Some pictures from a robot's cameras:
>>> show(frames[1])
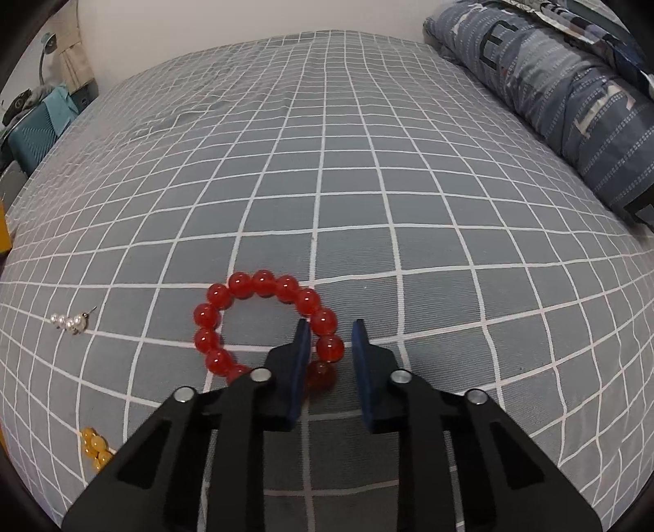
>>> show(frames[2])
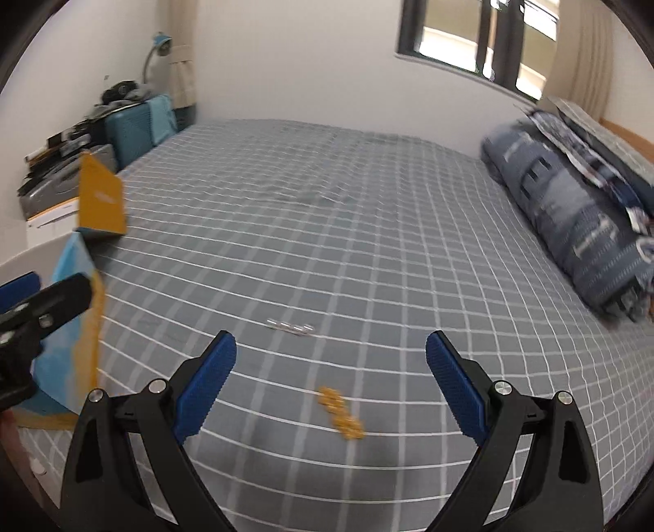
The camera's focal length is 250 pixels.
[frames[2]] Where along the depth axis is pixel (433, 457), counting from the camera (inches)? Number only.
7.2
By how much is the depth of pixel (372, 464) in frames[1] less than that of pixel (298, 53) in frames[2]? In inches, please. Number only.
27.3
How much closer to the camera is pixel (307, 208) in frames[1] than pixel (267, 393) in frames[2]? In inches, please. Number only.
2.2
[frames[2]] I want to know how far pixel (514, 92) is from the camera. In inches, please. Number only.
28.7
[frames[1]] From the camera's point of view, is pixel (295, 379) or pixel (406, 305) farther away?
pixel (406, 305)
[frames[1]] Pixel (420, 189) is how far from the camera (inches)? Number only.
7.4
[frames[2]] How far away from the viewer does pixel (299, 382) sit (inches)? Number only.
9.5
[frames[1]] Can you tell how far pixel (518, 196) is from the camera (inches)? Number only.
7.6
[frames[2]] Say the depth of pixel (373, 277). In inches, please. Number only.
15.2
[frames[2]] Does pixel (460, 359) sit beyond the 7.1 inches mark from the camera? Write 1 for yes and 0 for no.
0
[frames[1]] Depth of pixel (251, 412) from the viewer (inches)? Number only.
2.4
